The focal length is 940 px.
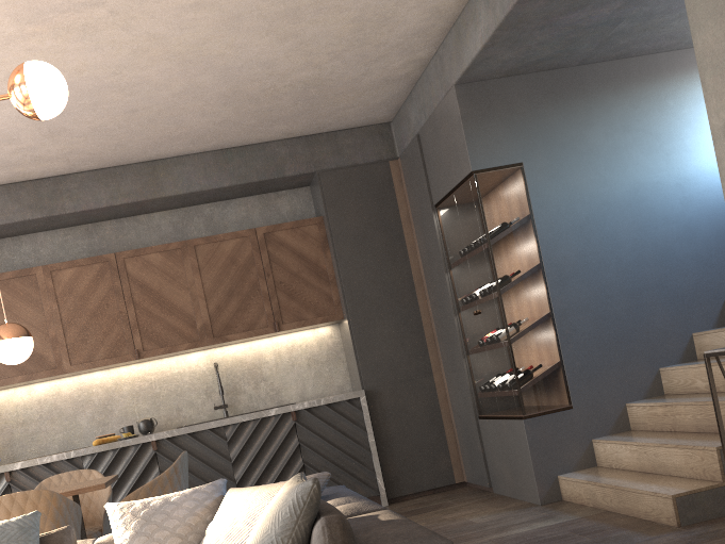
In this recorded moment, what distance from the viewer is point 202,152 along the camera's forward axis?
7.63 m

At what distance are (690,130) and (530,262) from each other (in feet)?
4.74

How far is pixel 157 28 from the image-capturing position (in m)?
5.16

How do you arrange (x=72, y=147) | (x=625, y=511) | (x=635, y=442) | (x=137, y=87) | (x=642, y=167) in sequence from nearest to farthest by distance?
(x=625, y=511) < (x=635, y=442) < (x=137, y=87) < (x=642, y=167) < (x=72, y=147)

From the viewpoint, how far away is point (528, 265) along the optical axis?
20.1 feet

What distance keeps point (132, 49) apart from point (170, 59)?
300 mm

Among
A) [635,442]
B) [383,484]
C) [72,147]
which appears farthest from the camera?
[383,484]

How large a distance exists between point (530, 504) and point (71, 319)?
3830 mm

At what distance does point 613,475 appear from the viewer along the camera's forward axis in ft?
18.0

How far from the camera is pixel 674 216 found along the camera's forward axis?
6.36m

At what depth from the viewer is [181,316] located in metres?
7.55

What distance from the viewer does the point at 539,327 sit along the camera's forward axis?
609 centimetres

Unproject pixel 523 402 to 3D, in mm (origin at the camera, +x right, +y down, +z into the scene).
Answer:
(1035, 840, 5995)

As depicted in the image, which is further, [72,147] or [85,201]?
[85,201]

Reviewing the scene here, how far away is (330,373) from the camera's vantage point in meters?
8.03

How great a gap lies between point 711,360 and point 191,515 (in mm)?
3578

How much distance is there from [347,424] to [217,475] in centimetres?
110

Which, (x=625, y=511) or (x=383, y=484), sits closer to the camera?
(x=625, y=511)

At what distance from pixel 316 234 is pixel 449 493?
2.37m

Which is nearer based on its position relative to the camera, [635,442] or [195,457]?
[635,442]

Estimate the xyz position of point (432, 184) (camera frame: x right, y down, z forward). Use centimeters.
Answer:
(52, -63, 708)

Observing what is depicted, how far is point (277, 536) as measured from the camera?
2.48m

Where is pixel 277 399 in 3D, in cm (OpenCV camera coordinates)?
(-72, 108, 792)
